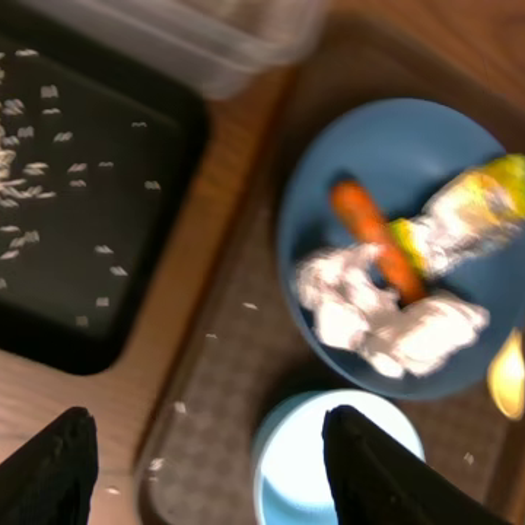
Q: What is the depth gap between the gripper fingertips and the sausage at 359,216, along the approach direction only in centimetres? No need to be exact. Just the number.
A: 24
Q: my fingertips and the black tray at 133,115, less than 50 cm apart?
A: Yes.
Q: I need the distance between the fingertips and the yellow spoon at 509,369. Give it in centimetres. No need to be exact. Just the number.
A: 39
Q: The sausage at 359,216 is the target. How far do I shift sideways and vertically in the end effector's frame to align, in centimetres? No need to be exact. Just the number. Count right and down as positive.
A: +11, +4
